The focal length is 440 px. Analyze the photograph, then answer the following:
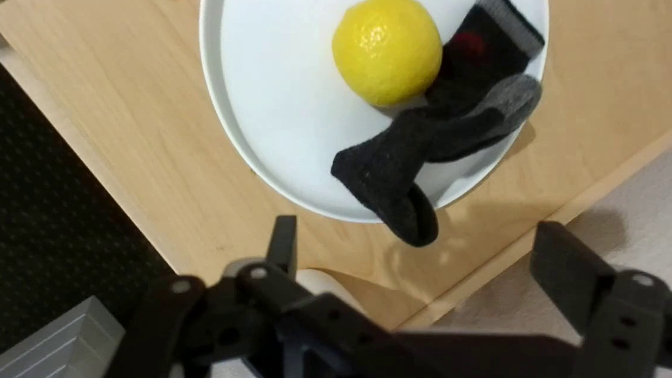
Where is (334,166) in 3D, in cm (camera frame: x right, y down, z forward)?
(-0.1, -1.5, 29.5)

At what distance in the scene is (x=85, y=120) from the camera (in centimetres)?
27.2

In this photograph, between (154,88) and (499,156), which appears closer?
(154,88)

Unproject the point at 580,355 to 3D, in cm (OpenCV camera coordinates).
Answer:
(4.4, 3.0, 7.9)

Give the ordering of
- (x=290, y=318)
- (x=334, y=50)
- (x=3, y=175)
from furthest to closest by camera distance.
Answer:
(x=3, y=175) → (x=334, y=50) → (x=290, y=318)

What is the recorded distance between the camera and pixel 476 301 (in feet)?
1.420

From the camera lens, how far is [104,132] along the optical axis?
27.7 centimetres

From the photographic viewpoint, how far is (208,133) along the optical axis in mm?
295

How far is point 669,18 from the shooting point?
0.386 meters

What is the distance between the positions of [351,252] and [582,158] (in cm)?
23.3

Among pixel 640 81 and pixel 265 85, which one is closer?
pixel 265 85

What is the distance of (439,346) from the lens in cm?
9.1

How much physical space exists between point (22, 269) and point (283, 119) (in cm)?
92.1

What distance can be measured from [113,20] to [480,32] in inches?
9.47

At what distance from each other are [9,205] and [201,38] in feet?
2.866

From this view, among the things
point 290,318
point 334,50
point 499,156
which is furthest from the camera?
point 499,156

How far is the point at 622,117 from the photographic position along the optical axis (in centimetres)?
40.0

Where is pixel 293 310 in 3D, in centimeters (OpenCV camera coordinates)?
(-0.9, 2.6, 9.3)

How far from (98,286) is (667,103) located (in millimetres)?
1079

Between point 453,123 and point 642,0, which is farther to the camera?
point 642,0

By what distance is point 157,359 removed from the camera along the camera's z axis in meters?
0.084

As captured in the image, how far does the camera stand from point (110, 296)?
101.3 cm

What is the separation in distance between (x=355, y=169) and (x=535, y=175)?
200mm
